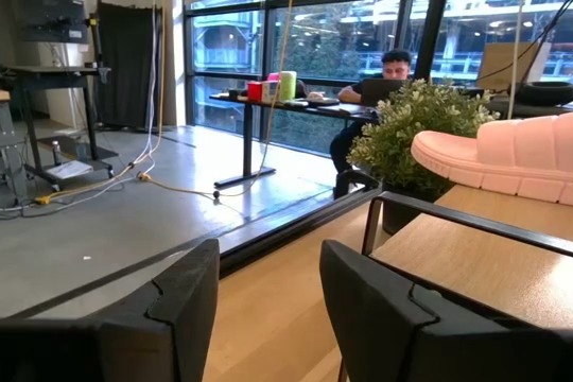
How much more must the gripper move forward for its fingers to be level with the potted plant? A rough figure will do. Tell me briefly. About 35 cm, forward only.
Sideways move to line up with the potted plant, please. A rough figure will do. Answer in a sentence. It's 23 cm right.
